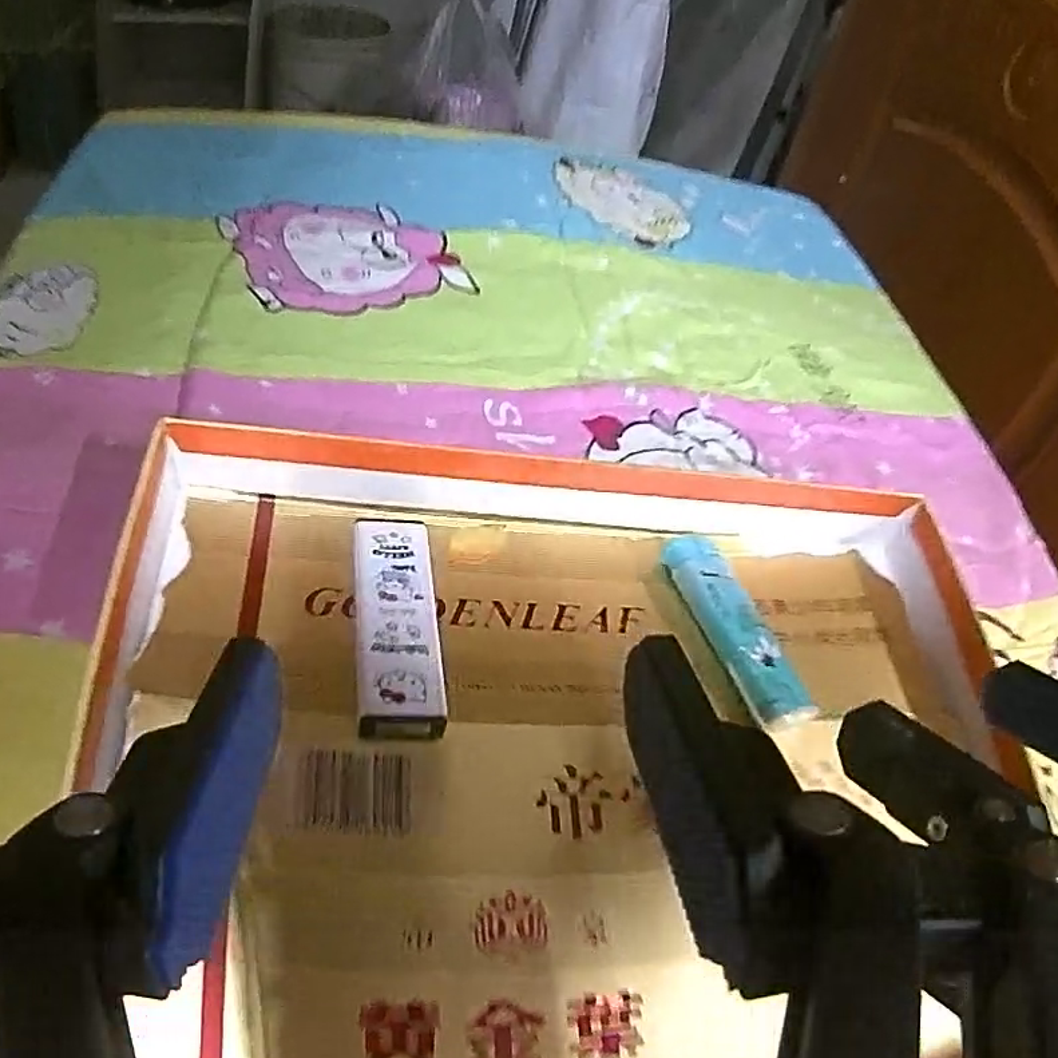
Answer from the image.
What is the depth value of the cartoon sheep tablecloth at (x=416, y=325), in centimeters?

roughly 37.8 cm

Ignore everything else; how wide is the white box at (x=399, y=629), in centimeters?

roughly 2.6 cm

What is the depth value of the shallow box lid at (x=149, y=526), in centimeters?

roughly 24.7 cm

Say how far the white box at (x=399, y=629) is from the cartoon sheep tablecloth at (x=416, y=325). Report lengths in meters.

roughly 0.175 m

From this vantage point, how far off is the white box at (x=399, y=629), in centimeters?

roughly 24.2 cm

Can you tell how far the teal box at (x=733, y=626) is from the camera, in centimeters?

roughly 26.4 cm

